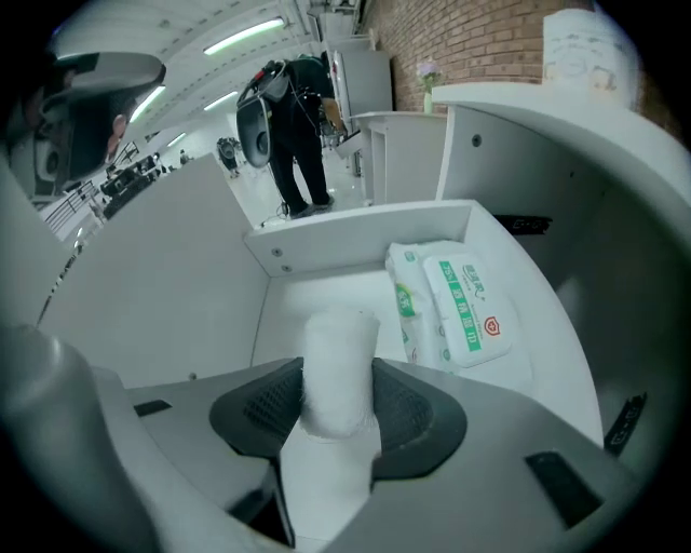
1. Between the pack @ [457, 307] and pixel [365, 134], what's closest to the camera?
the pack @ [457, 307]
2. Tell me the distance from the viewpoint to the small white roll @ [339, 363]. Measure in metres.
0.095 metres
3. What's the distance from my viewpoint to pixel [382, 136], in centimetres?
70.2 centimetres
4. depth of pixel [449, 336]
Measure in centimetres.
12.2 centimetres
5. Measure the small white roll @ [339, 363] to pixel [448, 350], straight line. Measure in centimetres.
9.6 centimetres
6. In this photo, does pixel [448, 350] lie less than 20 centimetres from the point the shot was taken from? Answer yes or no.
yes
